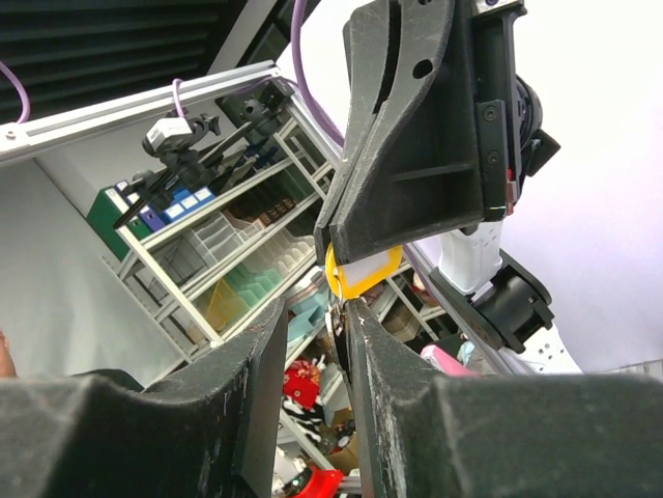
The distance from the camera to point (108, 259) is 224.0 centimetres.
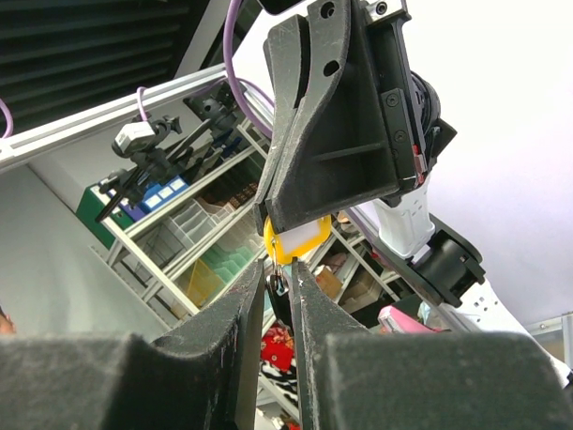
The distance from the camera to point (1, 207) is 231.0 centimetres.
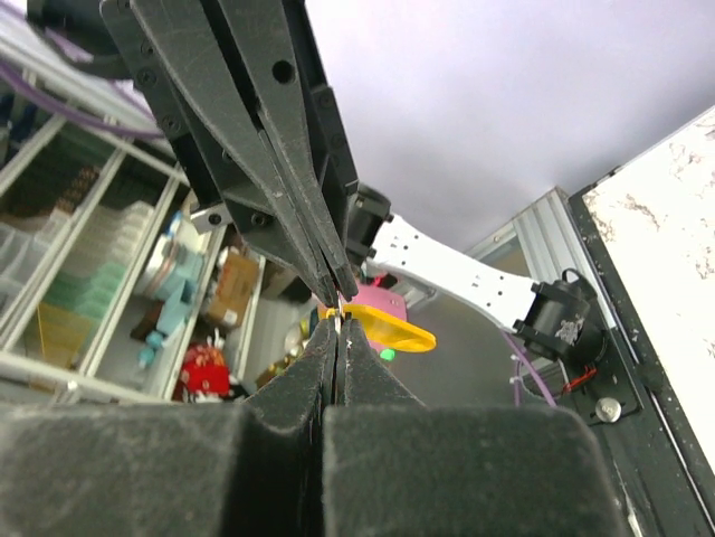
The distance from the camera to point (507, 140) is 68.2 centimetres.
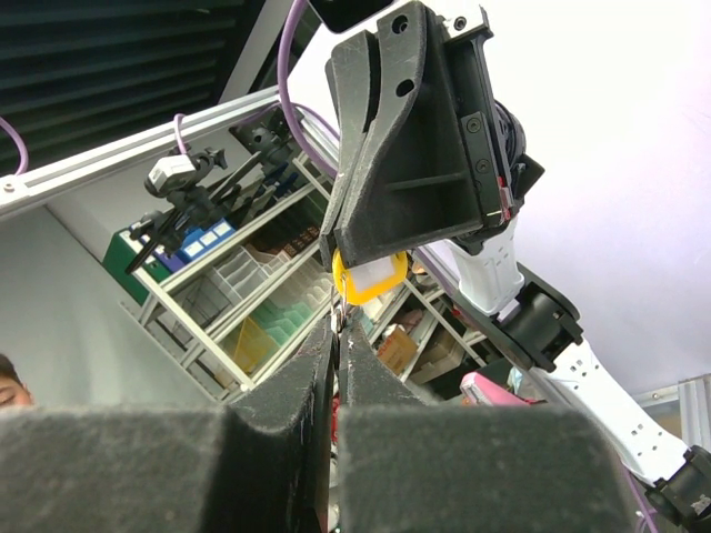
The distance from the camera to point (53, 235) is 243.9 centimetres.
